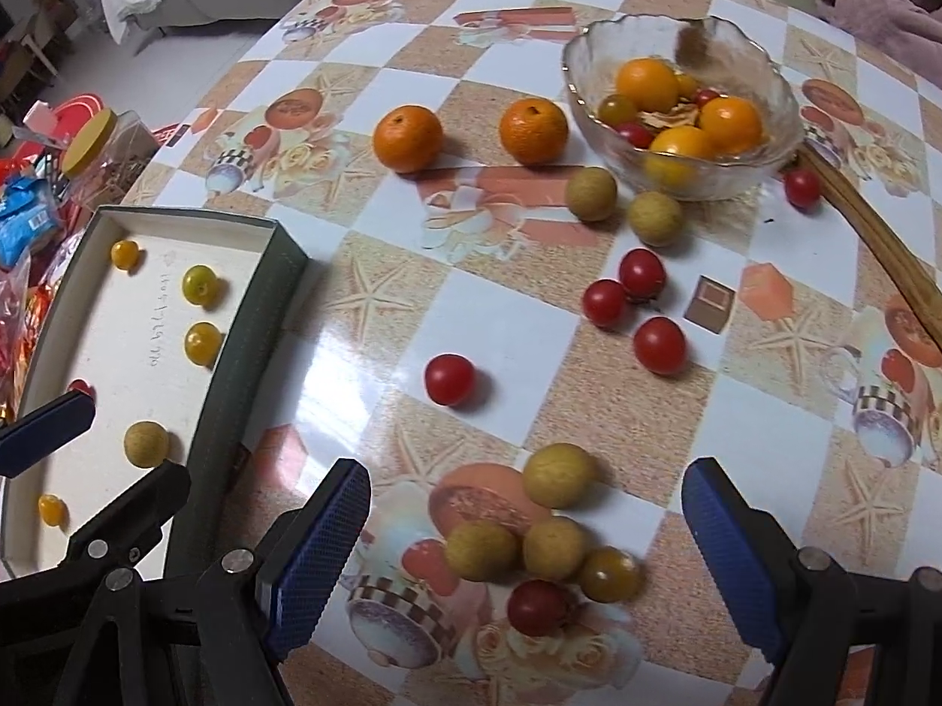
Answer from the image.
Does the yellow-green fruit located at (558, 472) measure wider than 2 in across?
no
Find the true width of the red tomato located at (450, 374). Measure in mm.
20 mm, roughly.
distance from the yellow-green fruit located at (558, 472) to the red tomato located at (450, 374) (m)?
About 0.058 m apart.
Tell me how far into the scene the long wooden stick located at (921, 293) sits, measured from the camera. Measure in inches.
Estimated at 7.3 in.
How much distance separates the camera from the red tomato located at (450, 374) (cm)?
The camera is 18.2 cm from the red tomato located at (450, 374).
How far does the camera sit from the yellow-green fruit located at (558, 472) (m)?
0.160 m, roughly.
